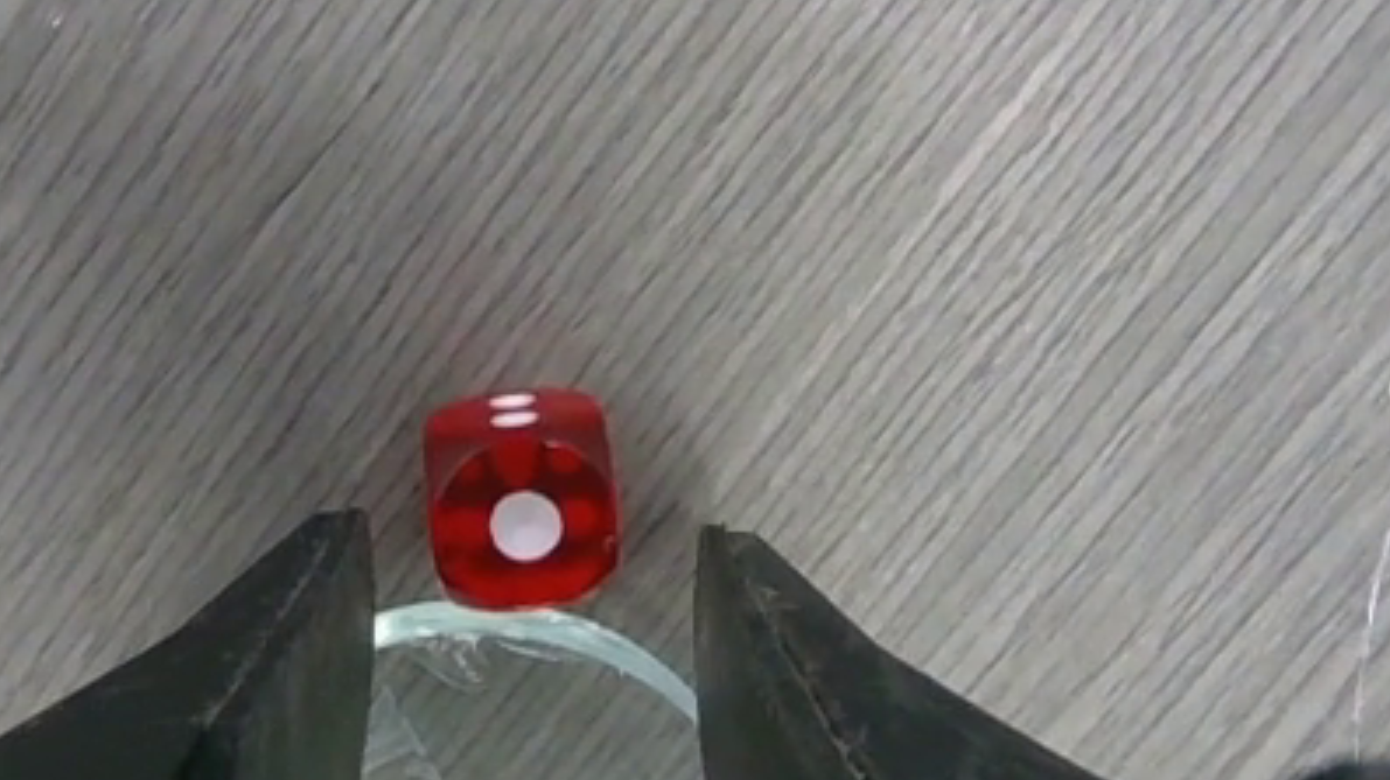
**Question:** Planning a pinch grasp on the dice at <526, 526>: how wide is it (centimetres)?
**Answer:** 1.8 centimetres.

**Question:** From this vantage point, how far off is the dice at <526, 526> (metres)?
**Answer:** 0.141 metres.

